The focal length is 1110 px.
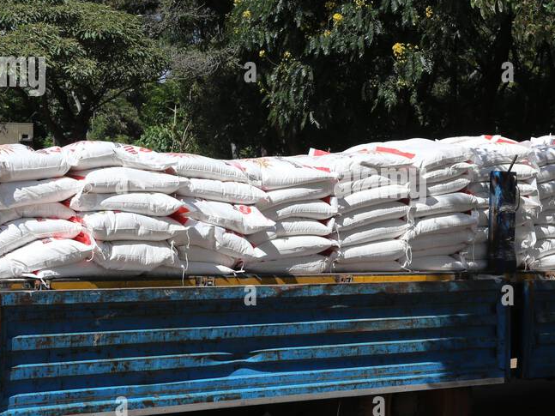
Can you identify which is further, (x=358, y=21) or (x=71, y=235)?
(x=358, y=21)

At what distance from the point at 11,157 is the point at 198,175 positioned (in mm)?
991

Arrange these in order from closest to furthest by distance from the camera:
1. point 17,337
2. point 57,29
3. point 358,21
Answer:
point 17,337 → point 358,21 → point 57,29

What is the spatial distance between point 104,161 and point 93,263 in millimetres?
535

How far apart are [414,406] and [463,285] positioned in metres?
0.85

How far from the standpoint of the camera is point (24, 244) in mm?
5586

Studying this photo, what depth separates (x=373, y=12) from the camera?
1616 centimetres

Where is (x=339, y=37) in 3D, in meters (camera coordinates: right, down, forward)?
(0.90, -2.49, 16.17)

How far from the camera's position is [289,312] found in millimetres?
6180

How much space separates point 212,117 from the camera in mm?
22781

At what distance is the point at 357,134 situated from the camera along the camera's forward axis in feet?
59.6

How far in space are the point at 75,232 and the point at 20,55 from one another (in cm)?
1762

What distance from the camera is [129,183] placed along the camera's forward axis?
227 inches

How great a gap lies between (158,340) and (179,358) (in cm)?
16

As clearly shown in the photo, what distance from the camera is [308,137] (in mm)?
19162

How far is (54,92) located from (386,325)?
63.7 feet

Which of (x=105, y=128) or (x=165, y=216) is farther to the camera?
(x=105, y=128)

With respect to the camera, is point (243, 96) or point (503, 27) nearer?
point (503, 27)

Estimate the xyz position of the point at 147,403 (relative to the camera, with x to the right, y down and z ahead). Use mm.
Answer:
(-660, 996, 5700)

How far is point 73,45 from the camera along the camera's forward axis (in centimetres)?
2319

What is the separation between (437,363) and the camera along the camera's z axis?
673 cm

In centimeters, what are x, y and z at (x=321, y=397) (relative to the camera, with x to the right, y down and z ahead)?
(25, 107, 624)

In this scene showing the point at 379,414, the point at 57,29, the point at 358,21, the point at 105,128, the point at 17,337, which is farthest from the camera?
the point at 105,128
